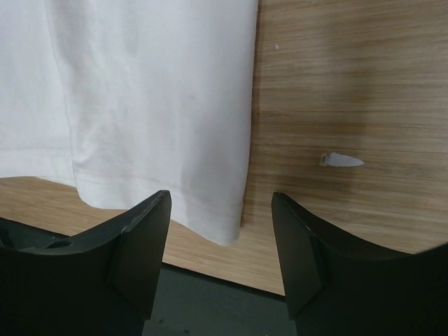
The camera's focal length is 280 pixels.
By how much should the gripper move forward to bring its tips level with the white cloth at pixel (127, 94) (cm)? Answer: 6.3
How far left or right of the fingertips is the white cloth at pixel (127, 94) (cm)? Count left as positive. Answer: +5.9
